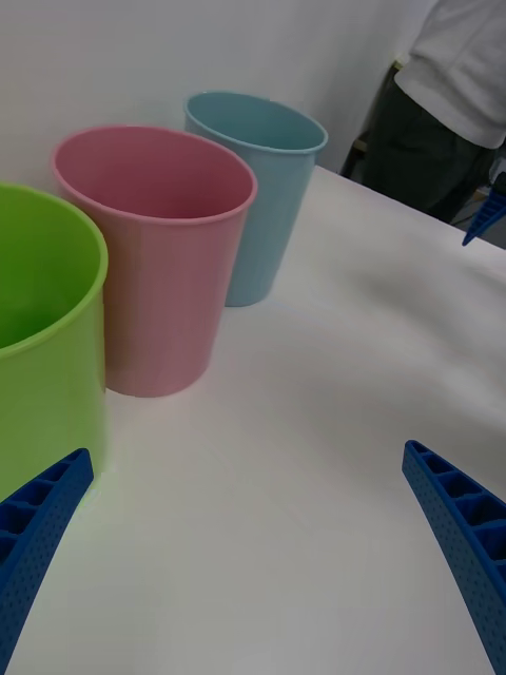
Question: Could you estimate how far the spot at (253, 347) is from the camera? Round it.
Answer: 53 cm

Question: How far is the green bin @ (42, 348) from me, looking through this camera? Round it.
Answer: 20 cm

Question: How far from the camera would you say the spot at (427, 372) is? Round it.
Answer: 55 cm

